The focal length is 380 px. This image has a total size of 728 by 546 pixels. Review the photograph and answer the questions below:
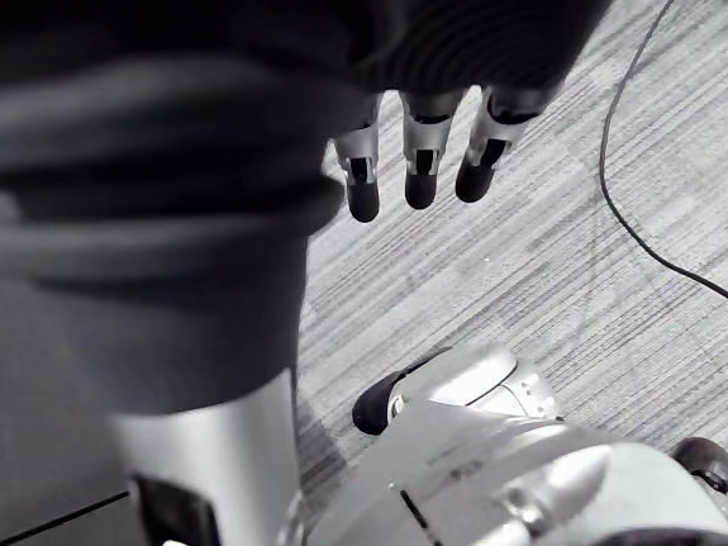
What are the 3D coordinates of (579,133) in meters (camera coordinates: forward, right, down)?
(0.576, 0.324, -0.209)

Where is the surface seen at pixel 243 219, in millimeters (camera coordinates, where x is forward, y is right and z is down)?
(52, -16, -7)

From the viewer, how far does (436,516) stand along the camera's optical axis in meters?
0.12

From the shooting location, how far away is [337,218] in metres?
0.65

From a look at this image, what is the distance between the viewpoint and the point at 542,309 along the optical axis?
544 mm

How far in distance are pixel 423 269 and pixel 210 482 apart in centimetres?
54.9

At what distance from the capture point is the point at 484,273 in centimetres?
57.3

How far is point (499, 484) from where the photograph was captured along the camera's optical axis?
0.370ft

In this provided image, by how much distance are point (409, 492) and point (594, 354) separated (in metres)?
0.49

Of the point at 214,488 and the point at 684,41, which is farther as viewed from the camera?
the point at 684,41

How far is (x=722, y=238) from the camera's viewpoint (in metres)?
0.50

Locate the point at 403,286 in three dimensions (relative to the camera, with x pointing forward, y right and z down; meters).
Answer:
(0.600, 0.063, 0.022)

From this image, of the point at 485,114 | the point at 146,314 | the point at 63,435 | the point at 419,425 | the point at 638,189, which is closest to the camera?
the point at 146,314

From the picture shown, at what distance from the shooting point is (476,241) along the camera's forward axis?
0.58 meters

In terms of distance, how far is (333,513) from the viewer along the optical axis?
14.8 centimetres

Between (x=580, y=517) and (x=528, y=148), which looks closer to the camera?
(x=580, y=517)

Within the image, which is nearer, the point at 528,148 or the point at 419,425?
the point at 419,425

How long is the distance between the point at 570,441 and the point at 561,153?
56.4 centimetres

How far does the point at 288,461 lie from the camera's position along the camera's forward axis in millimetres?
76

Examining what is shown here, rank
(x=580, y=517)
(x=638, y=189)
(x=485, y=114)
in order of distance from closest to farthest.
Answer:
(x=580, y=517) < (x=485, y=114) < (x=638, y=189)

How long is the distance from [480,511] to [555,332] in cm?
49.0

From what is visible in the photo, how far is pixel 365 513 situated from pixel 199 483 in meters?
0.10

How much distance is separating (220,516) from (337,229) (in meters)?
0.59
